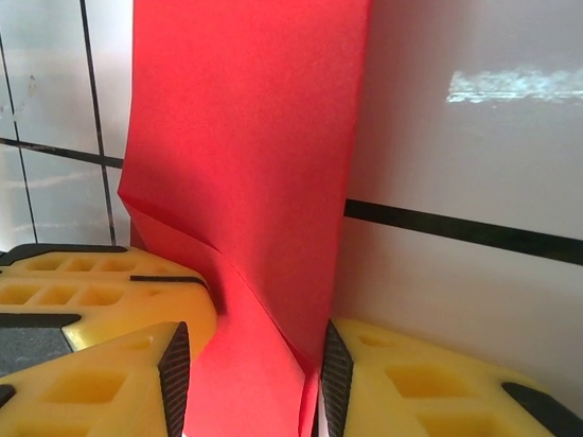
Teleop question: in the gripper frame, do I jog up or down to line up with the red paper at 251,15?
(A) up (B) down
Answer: A
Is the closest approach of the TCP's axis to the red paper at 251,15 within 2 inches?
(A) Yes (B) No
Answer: B
